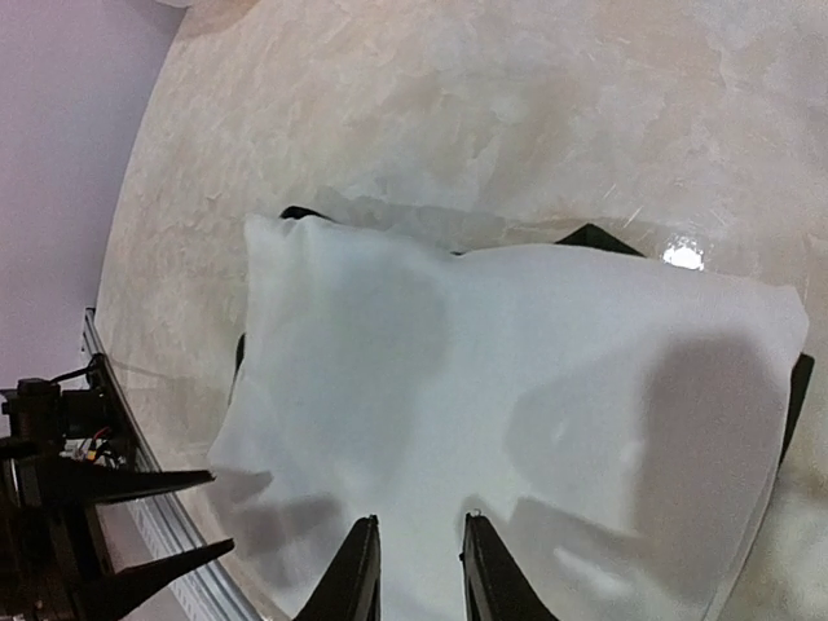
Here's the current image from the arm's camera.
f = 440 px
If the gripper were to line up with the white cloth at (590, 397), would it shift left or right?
Right
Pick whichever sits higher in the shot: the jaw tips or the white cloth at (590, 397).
The white cloth at (590, 397)
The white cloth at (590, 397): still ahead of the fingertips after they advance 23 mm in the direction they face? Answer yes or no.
Yes
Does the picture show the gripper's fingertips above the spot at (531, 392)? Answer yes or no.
No
